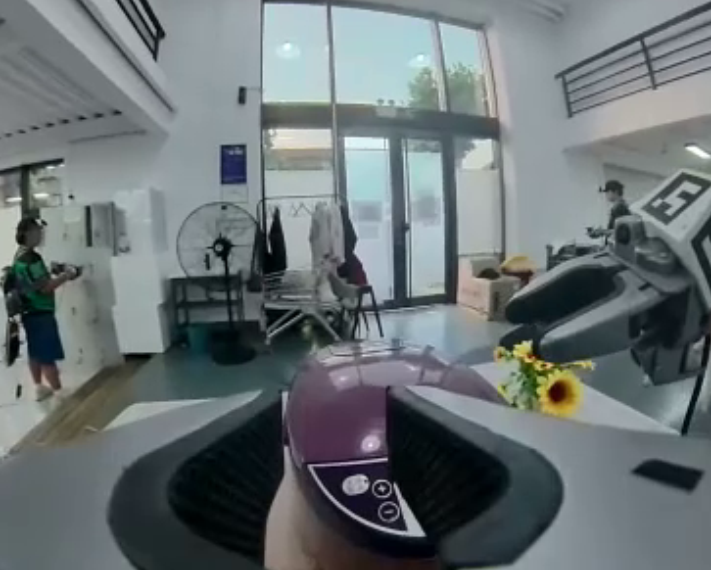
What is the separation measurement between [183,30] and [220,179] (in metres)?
2.017

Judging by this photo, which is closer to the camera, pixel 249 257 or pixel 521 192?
pixel 249 257

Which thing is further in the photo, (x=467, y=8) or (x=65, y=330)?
(x=467, y=8)

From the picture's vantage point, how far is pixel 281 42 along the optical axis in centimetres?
299.8

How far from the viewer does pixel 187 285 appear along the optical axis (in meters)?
2.920

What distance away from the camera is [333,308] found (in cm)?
324.2

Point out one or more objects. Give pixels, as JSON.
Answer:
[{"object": "cooker", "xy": [361, 420]}]

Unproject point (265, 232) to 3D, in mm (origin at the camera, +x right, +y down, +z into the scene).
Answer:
(-1010, -585, 3174)

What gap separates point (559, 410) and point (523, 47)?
5.669 meters

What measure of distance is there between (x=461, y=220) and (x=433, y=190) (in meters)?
0.614

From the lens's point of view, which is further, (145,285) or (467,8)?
(467,8)

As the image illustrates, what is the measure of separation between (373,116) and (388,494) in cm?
403.1

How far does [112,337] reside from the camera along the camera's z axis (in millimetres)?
2508

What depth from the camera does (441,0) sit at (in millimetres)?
3165

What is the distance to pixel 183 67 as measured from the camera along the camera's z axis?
2.536 m

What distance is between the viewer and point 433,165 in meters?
3.864

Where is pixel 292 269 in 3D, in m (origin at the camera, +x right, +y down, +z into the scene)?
(-0.741, -0.179, 3.440)

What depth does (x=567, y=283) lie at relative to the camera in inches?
9.37
